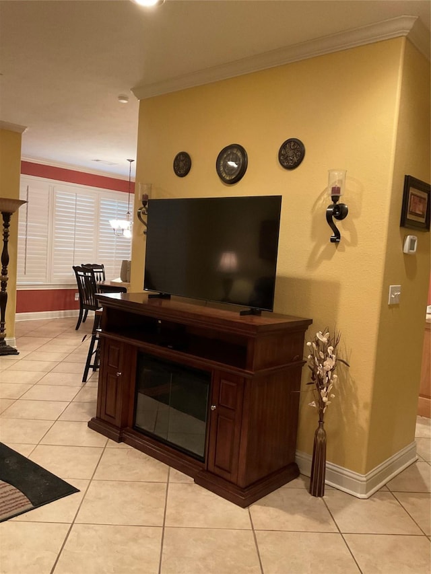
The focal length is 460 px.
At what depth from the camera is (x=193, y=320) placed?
2.59 m

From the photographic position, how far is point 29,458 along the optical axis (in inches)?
108

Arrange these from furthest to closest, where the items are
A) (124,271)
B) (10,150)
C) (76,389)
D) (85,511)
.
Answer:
(124,271)
(10,150)
(76,389)
(85,511)

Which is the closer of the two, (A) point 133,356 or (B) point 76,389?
(A) point 133,356

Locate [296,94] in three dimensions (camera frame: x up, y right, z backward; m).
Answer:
(1.18, 0.50, -2.81)

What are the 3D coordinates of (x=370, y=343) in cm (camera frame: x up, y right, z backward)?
(-31, 86, -254)

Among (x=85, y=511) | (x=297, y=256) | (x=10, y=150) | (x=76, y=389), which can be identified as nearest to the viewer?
(x=85, y=511)

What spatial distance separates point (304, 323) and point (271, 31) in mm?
1671

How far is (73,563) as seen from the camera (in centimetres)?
188

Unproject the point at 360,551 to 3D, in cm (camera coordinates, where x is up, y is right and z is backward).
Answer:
(-120, 66, -207)

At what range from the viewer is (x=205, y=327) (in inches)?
100

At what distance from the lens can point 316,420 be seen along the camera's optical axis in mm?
2779

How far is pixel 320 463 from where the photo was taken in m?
2.54

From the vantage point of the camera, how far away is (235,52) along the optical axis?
114 inches

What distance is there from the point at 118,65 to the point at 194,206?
1.20 m

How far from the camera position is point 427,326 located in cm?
383

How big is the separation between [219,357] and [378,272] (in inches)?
39.2

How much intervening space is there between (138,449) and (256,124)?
2.25 metres

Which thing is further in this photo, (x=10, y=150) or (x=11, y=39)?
(x=10, y=150)

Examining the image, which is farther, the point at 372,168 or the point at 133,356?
the point at 133,356

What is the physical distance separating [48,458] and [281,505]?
1.41 m

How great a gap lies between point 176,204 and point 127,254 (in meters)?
5.67

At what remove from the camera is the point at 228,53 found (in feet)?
9.53
